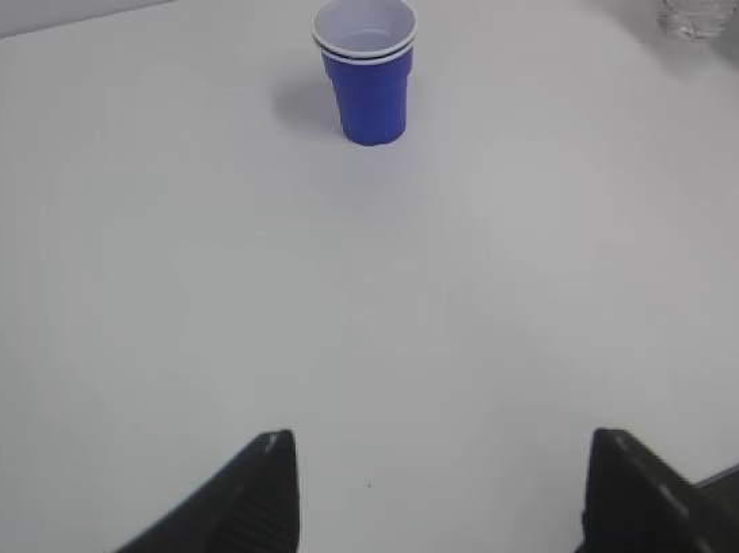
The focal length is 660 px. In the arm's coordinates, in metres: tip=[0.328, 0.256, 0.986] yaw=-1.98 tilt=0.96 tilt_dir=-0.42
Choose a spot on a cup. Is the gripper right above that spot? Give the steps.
Cup: pixel (368, 82)
Going straight down, the gripper lands: below the picture
Offset right in the picture ≈ -0.042 m
Offset up in the picture ≈ 0.335 m
Picture right, in the arm's axes = (cos(yaw), sin(yaw)) = (cos(-1.98), sin(-1.98)) = (-0.398, -0.917)
Picture up, in the arm's axes = (-sin(yaw), cos(yaw)) = (0.917, -0.398)
Move = offset right · picture right + offset up · picture up = -0.042 · (-0.398, -0.917) + 0.335 · (0.917, -0.398) = (0.324, -0.095) m
Goal = tip + move = (0.328, 0.256) + (0.324, -0.095) = (0.652, 0.161) m
Length of the move = √(0.324² + (-0.095)²) = 0.338 m
Lined up (within 0.02 m)? 0.338 ≥ 0.02, so no
